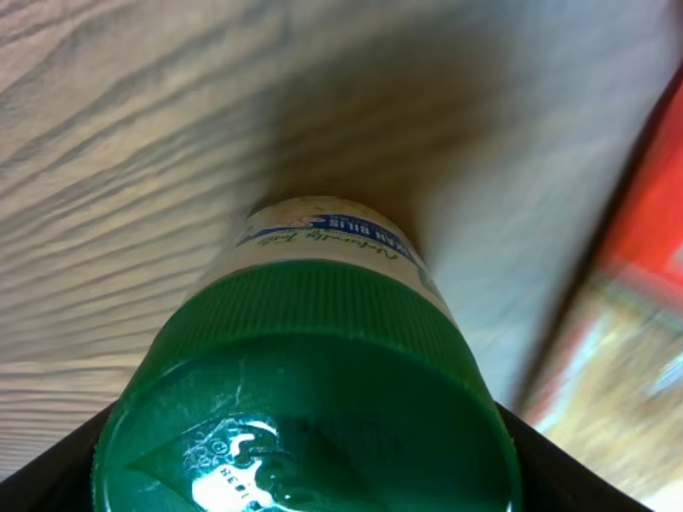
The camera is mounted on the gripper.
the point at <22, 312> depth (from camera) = 19 cm
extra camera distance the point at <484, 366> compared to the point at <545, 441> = 8 cm
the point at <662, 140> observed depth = 11 cm
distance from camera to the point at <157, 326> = 18 cm
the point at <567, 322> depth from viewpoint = 14 cm
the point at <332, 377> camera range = 7 cm
